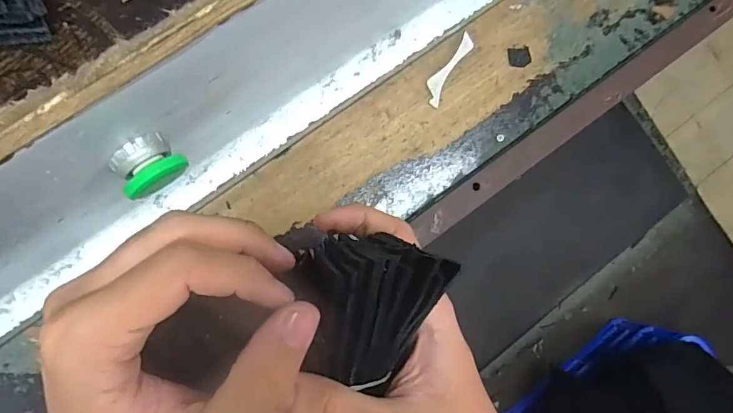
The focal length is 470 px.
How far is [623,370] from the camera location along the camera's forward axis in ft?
3.540

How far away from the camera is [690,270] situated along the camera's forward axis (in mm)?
1692

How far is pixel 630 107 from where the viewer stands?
1.537 metres

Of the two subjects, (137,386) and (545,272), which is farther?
(545,272)

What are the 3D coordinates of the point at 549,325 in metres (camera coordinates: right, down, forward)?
(0.586, 0.380, 1.490)

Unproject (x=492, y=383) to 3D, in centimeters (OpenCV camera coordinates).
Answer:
(39.6, 55.7, 146.1)

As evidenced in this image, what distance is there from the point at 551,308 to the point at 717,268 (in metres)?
0.677

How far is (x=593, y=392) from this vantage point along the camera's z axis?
110.3 centimetres

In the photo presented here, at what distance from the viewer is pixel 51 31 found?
172mm

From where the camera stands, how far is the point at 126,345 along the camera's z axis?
0.515 ft

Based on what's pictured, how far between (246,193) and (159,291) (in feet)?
1.044

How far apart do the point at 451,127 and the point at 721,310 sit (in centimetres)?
172.5

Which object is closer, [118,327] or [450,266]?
[118,327]

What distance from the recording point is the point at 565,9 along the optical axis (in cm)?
51.8

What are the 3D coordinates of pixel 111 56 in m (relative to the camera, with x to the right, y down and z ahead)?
(-0.096, -0.057, 0.175)

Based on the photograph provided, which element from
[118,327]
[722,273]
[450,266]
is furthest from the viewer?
[722,273]

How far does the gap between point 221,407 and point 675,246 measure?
6.364 ft

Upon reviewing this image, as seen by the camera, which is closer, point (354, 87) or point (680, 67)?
point (354, 87)

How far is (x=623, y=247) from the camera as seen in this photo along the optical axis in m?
1.573

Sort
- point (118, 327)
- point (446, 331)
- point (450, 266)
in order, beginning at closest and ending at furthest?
point (118, 327), point (450, 266), point (446, 331)

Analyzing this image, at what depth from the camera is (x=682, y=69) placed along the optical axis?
158.4 centimetres

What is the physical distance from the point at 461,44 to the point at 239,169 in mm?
276

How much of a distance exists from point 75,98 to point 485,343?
1.429 metres
